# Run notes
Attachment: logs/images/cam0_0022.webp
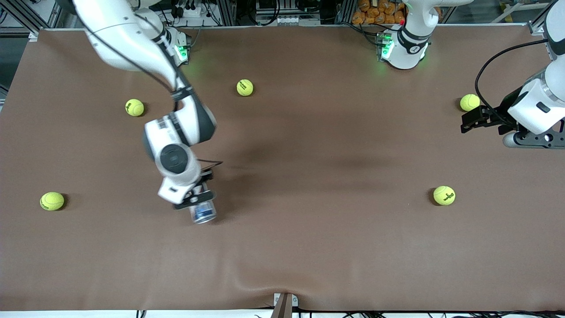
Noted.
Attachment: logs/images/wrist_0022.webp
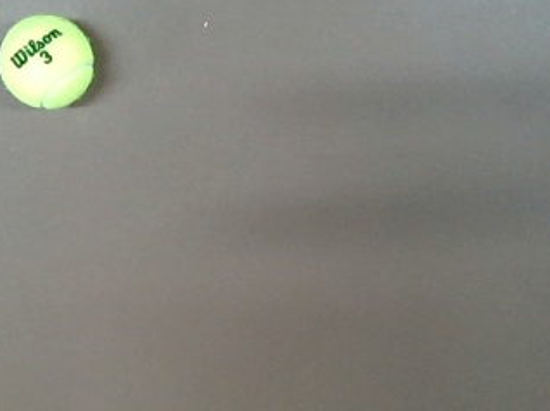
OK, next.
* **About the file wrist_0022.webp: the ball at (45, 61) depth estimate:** 450 millimeters
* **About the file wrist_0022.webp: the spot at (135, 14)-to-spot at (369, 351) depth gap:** 95 millimeters
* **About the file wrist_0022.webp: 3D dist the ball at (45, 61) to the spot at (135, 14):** 92 millimeters
